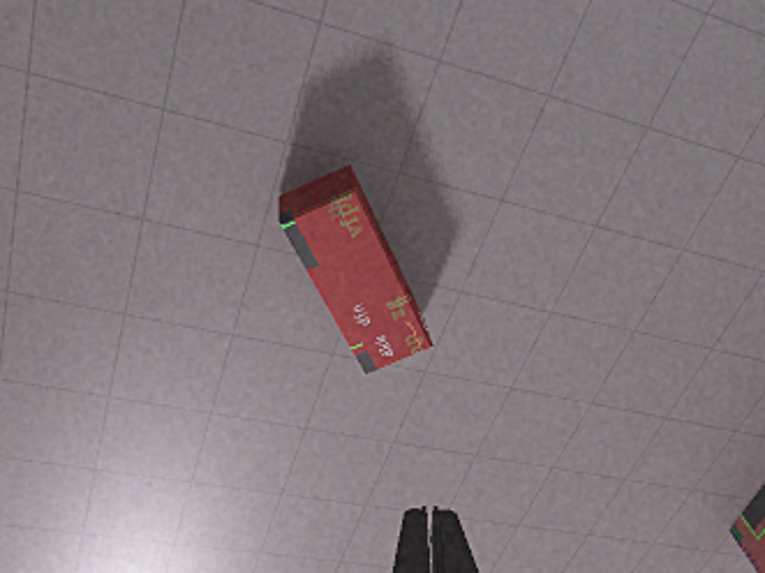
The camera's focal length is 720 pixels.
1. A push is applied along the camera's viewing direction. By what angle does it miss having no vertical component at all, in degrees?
around 58 degrees
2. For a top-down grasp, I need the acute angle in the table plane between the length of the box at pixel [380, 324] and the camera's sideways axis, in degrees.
around 67 degrees
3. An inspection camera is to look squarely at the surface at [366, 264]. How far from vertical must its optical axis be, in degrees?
around 0 degrees
